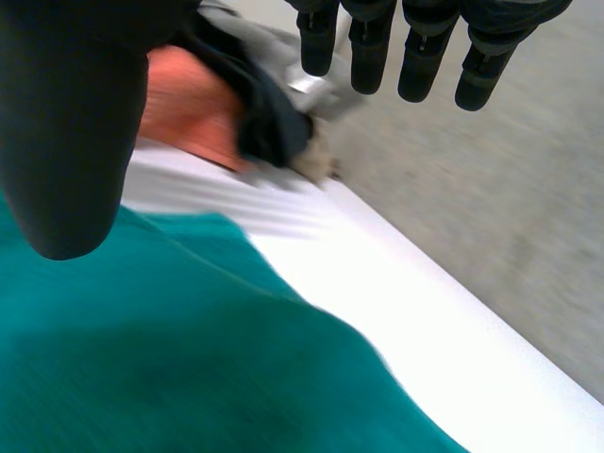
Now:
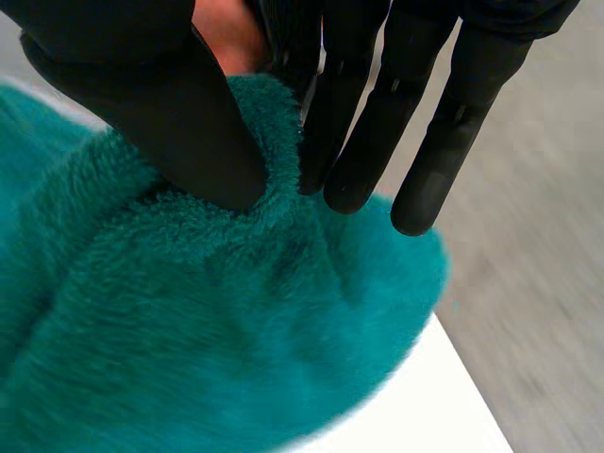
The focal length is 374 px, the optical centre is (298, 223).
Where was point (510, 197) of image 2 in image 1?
[521, 171]
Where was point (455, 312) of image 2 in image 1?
[510, 302]
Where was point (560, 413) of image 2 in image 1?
out of view
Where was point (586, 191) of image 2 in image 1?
[595, 140]
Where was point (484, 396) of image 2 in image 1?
[577, 381]
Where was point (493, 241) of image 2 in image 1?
[521, 218]
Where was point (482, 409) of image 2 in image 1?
[581, 395]
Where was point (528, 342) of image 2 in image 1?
[600, 308]
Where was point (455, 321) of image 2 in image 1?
[514, 310]
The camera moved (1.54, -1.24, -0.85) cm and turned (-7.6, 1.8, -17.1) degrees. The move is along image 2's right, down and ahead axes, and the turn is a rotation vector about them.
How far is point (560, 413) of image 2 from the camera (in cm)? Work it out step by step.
In image 1: out of view, so can't triangulate
Estimated depth ≈ 51.5 cm
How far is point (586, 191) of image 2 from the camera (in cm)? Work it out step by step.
In image 1: (595, 140)
Lens distortion: small
Corrected for the turn = (595, 140) rotated by (7.6, -1.8, 17.1) degrees = (601, 180)
Shift in x = 601 - 586 = 15 px
Pixels from centre = 601 - 298 = 303 px
Depth = (focal length * move right - pixels from centre * move ahead) / shift = (374 * 1.54 - 303 * (-0.85)) / 15 = (575.96 - (-257.55)) / 15 = 833.51 / 15 = 55.6 cm
